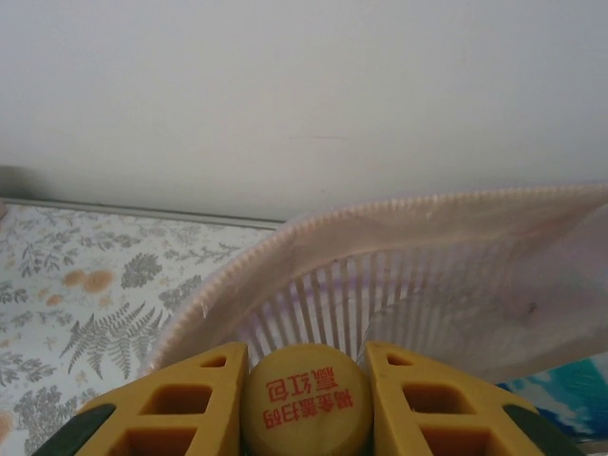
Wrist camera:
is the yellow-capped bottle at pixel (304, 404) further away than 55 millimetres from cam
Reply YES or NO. YES.
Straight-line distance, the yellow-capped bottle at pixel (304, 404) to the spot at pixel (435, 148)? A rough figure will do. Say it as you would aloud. Four hundred forty-five millimetres.
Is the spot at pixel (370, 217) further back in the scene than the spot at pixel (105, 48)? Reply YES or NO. NO.
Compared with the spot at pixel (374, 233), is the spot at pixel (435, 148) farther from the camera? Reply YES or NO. YES.
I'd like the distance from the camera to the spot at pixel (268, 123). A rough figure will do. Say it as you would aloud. Four hundred ninety-five millimetres.
